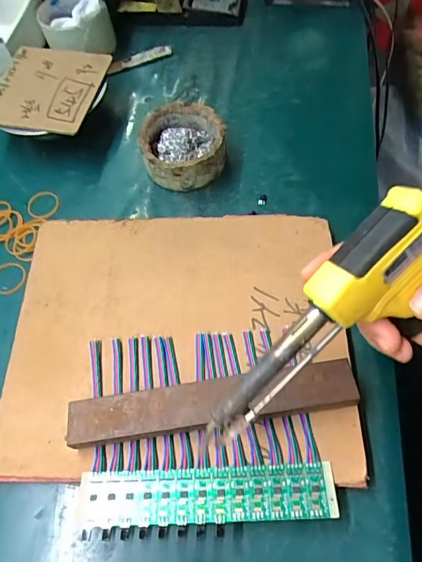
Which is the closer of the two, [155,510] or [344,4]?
[155,510]

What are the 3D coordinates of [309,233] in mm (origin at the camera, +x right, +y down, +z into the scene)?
(84, -41, 366)

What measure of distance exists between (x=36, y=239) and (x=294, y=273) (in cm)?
24.4

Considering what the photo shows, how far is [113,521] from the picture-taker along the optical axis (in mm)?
272

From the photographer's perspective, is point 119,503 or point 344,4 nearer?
point 119,503

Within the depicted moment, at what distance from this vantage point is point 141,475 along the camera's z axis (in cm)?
28.8

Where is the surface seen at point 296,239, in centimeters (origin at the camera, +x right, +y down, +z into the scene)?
(7.3, -3.5, 36.5)

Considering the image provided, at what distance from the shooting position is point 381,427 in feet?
1.00

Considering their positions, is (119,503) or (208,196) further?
(208,196)

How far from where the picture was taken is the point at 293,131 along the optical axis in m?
0.46

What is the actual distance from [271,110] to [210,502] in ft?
1.28

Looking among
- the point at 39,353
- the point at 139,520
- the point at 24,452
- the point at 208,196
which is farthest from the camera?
the point at 208,196

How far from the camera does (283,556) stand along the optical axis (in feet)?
0.90

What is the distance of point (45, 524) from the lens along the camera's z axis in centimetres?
29.6

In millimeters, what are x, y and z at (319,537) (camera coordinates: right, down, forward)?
(70, 166, 278)

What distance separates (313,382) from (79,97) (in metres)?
0.37

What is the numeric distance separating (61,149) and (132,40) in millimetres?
265

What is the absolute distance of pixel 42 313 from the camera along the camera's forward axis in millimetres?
358

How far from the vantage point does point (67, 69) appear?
47.3 cm

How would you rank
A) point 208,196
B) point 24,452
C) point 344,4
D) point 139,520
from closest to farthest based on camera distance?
1. point 139,520
2. point 24,452
3. point 208,196
4. point 344,4

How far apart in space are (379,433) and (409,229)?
0.520 ft

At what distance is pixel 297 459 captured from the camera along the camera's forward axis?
28.3 cm

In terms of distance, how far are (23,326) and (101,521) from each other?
0.538 feet
